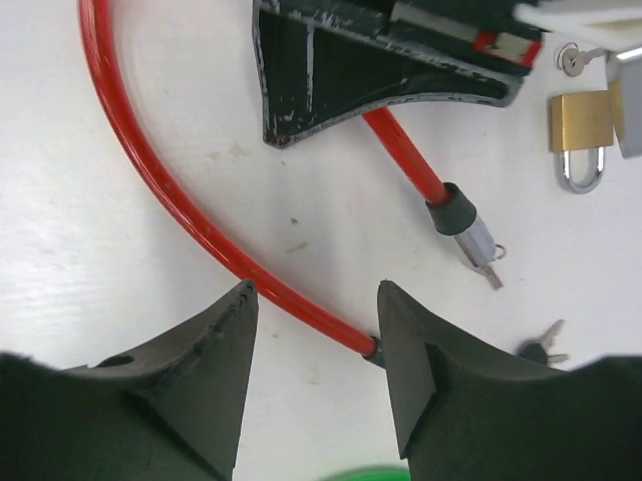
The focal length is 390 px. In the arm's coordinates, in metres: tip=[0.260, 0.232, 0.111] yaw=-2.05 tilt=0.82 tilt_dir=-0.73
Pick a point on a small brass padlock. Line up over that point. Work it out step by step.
Small brass padlock: at (580, 115)
Where the gripper would land: (281, 258)
Gap right in the image ≈ 0.207 m
Gap up in the image ≈ 0.096 m
Image right, in the arm's axes = (cos(yaw), sin(yaw)) = (cos(-2.05), sin(-2.05)) = (-0.461, -0.887)
Image up, in the arm's axes = (-sin(yaw), cos(yaw)) = (0.887, -0.461)
Move = gap right * image right + gap up * image up = 0.207 * (-0.461, -0.887) + 0.096 * (0.887, -0.461) = (-0.010, -0.228) m
Goal = tip + move = (0.260, 0.232) + (-0.010, -0.228) = (0.250, 0.004) m
Length of the move = sqrt((-0.010)^2 + (-0.228)^2) = 0.228 m
Lined up to begin with (within 0.02 m)? 0.228 >= 0.02, so no
